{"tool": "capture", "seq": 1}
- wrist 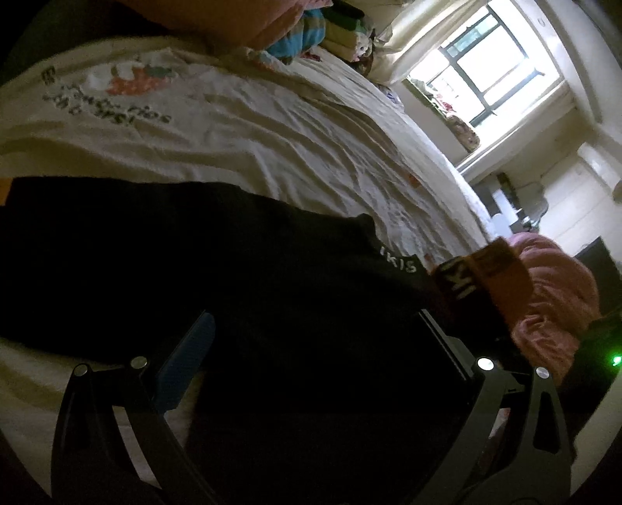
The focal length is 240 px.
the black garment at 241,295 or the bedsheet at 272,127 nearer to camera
the black garment
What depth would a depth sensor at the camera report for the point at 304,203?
27.8 cm
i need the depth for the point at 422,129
234.2 cm
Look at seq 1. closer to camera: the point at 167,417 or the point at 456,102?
the point at 167,417
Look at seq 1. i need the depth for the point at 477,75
204.3 cm
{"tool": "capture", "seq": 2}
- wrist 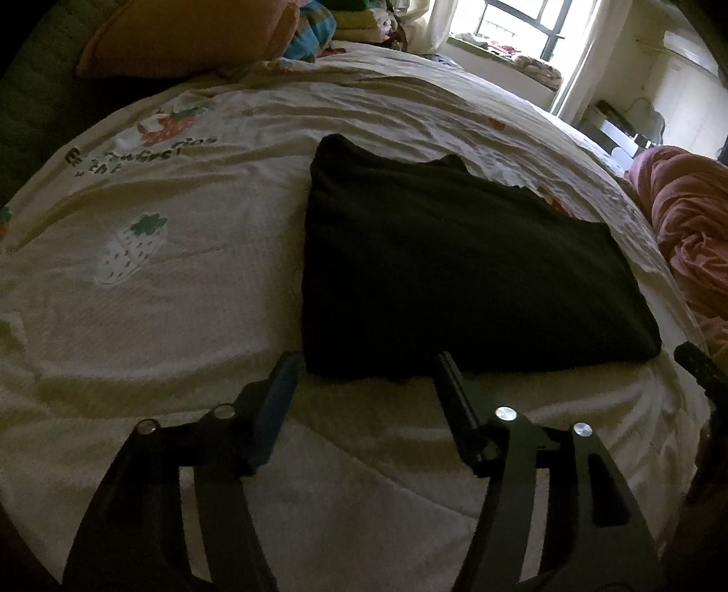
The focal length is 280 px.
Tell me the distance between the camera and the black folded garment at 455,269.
17.9 cm
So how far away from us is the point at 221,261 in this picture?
16.9 cm
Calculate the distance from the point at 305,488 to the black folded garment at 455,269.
15.6 cm
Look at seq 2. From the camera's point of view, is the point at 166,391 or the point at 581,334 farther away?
the point at 581,334
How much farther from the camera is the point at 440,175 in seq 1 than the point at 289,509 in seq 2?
83.5 cm
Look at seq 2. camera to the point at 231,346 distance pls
13.5 cm
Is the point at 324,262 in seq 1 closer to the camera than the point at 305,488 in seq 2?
no
